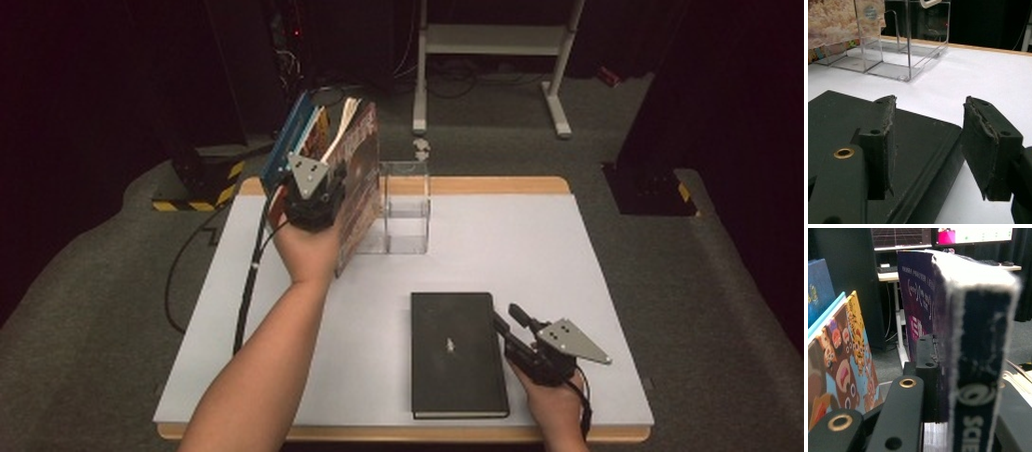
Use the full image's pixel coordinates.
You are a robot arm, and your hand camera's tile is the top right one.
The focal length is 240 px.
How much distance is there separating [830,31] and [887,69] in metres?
0.106

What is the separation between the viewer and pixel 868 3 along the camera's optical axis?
1.147 feet

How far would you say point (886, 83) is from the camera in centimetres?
33.8

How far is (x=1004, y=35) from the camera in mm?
1621

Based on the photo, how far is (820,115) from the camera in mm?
205

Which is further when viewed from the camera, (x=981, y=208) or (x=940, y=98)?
(x=940, y=98)

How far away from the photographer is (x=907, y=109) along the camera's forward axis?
280 millimetres

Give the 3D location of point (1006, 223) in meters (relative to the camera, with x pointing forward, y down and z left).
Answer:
(0.160, 0.074, -0.057)

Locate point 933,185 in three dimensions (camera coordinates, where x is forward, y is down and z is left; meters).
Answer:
(0.145, 0.045, -0.008)

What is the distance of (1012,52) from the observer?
0.423 metres

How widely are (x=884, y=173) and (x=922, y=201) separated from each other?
0.216 ft

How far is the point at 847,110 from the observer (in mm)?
211

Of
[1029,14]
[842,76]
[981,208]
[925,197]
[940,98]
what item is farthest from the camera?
[1029,14]

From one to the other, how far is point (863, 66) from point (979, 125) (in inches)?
11.95

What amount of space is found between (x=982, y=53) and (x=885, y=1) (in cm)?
18.9

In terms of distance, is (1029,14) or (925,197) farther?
(1029,14)

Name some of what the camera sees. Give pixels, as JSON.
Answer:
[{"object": "clear holder", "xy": [898, 43]}, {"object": "cover", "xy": [845, 141]}]

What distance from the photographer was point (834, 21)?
358mm
